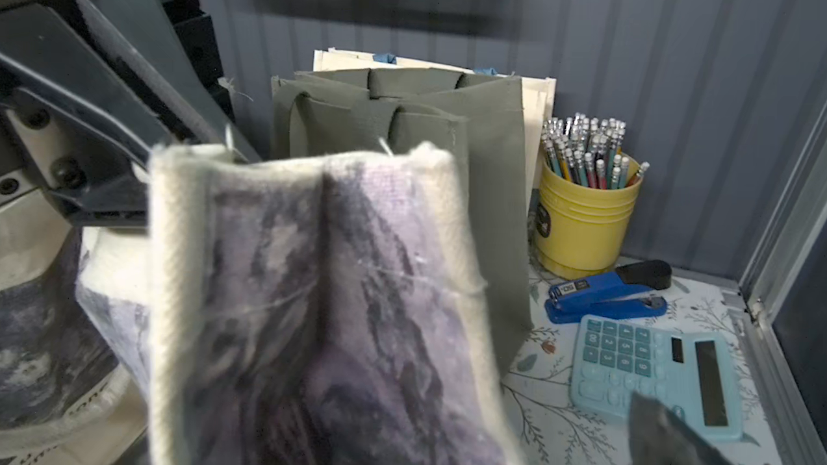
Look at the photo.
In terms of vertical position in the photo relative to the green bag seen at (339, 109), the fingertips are further down.
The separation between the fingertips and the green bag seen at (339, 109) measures 28 cm.
